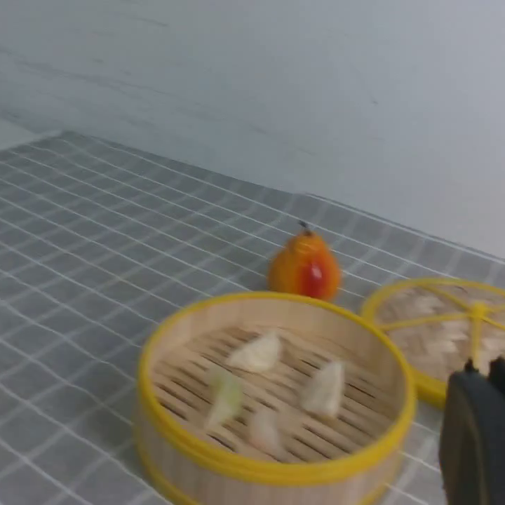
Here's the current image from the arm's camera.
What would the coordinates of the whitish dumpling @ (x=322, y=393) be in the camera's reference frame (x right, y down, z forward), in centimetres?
(7.1, 10.4, 51.3)
